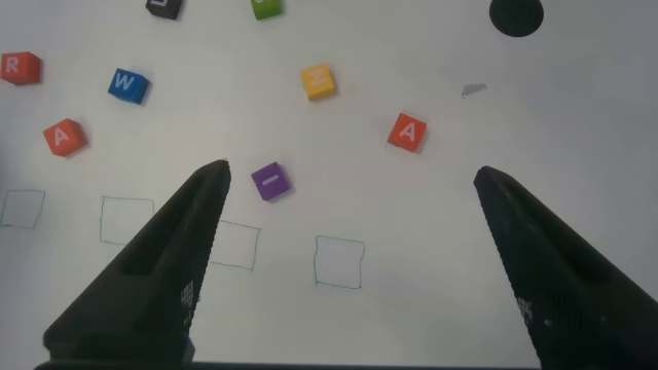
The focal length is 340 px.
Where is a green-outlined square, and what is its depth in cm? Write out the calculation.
Location: (24, 199)
Opposite edges: (20, 227), (24, 189)
Size in pixels = sqrt((24 - 20)**2 + (227 - 189)**2) = 38 px
Real size ~ 4.1 cm
Depth = focal length * real size / size in pixels = 340 * 4.1 / 38 = 36.7 cm
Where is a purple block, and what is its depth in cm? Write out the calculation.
Location: (272, 185)
Opposite edges: (263, 167), (277, 196)
Size in pixels = sqrt((277 - 263)**2 + (196 - 167)**2) = 32 px
Real size ~ 3.2 cm
Depth = focal length * real size / size in pixels = 340 * 3.2 / 32 = 34.0 cm
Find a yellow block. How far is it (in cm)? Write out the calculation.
Location: (316, 75)
Opposite edges: (313, 66), (323, 97)
Size in pixels = sqrt((323 - 313)**2 + (97 - 66)**2) = 33 px
Real size ~ 3.3 cm
Depth = focal length * real size / size in pixels = 340 * 3.3 / 33 = 34.0 cm
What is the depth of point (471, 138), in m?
0.35
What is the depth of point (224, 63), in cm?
37.2
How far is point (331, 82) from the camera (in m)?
0.35
